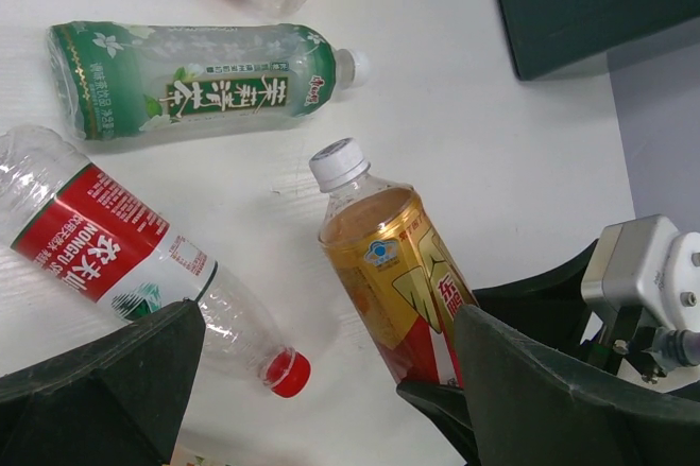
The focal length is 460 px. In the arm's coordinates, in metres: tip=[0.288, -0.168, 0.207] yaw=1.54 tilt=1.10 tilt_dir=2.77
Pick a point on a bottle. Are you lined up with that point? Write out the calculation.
Bottle: pixel (32, 193)
Where the gripper would land if lowered vertically: (175, 308)
Offset right in the picture ≈ -0.086 m
Offset up in the picture ≈ 0.055 m
Picture right, in the arm's axes = (cos(yaw), sin(yaw)) = (cos(1.54), sin(1.54)) = (0.031, 1.000)
Picture up, in the arm's axes = (-sin(yaw), cos(yaw)) = (-1.000, 0.031)
Move = offset right × picture right + offset up × picture up = -0.086 × (0.031, 1.000) + 0.055 × (-1.000, 0.031) = (-0.058, -0.084) m
Target = tip + move = (0.288, -0.168) + (-0.058, -0.084) = (0.230, -0.252) m
Length of the move = √((-0.058)² + (-0.084)²) = 0.102 m
Lined up (within 0.02 m)? 0.102 ≥ 0.02, so no
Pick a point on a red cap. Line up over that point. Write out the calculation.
Red cap: pixel (289, 368)
Where the gripper would land if lowered vertically: (175, 308)
Offset right in the picture ≈ 0.067 m
Offset up in the picture ≈ -0.040 m
Picture right, in the arm's axes = (cos(yaw), sin(yaw)) = (cos(1.54), sin(1.54)) = (0.031, 1.000)
Picture up, in the arm's axes = (-sin(yaw), cos(yaw)) = (-1.000, 0.031)
Move = offset right × picture right + offset up × picture up = 0.067 × (0.031, 1.000) + (-0.040) × (-1.000, 0.031) = (0.042, 0.066) m
Target = tip + move = (0.288, -0.168) + (0.042, 0.066) = (0.330, -0.102) m
Length of the move = √(0.042² + 0.066²) = 0.078 m
Already lined up (within 0.02 m)? 0.078 ≥ 0.02, so no
